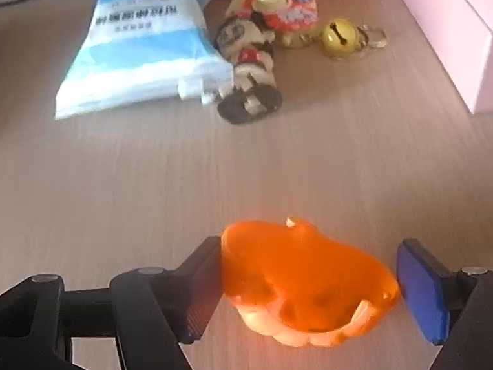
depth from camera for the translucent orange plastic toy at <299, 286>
125 millimeters
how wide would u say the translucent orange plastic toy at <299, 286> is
33 millimeters
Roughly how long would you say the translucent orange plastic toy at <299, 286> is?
48 millimeters
